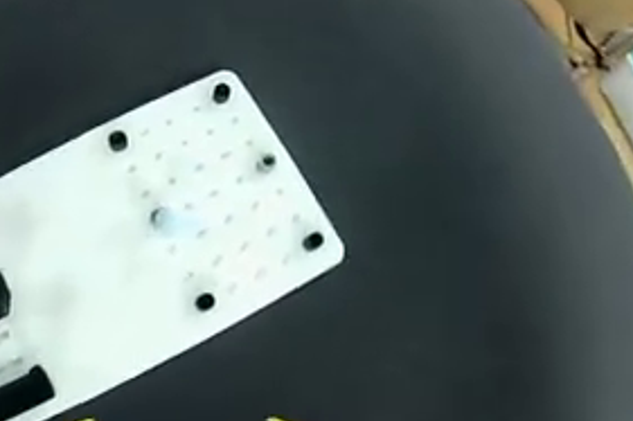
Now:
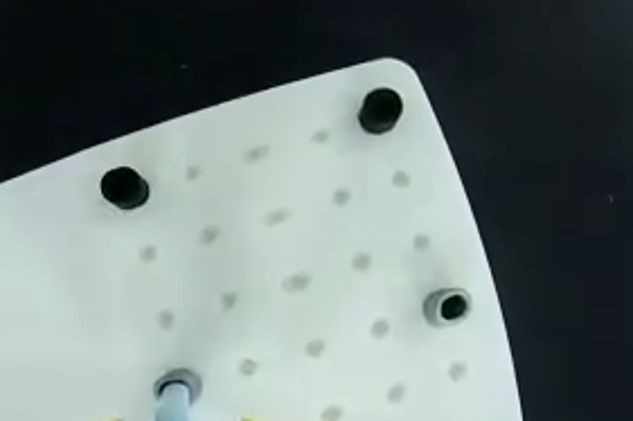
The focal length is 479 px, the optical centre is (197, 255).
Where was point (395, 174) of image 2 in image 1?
[233, 119]
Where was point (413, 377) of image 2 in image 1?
[260, 198]
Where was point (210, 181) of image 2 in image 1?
[153, 136]
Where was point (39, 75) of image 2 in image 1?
[52, 101]
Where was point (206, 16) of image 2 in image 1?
[133, 64]
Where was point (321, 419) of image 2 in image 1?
[224, 223]
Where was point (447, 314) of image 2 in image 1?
[266, 166]
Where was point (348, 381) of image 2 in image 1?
[231, 204]
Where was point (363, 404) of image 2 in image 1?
[241, 213]
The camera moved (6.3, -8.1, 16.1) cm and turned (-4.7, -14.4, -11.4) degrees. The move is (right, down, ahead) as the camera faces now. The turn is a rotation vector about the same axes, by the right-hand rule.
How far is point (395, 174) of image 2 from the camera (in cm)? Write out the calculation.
In image 1: (233, 119)
Lens distortion: too large to triangulate
Depth ≈ 13.3 cm
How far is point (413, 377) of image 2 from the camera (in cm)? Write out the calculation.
In image 1: (260, 198)
Lens distortion: too large to triangulate
Depth ≈ 12.6 cm
